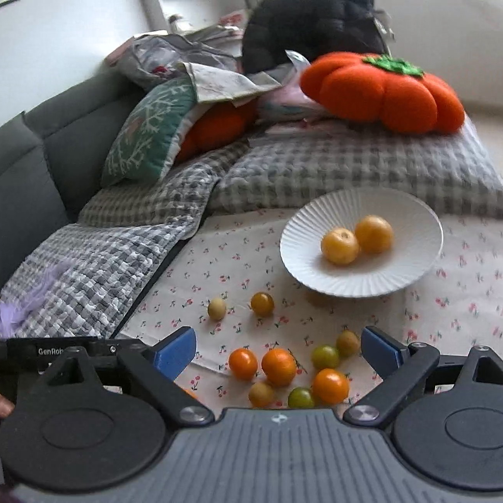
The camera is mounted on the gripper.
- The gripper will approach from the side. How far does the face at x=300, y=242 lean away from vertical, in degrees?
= 63
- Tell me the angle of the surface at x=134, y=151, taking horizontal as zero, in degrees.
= 51
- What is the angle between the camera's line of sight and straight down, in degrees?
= 52
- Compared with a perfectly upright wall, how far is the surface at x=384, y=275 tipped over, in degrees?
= 62
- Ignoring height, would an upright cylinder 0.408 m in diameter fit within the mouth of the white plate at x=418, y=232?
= No
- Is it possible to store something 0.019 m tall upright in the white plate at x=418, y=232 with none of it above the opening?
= Yes
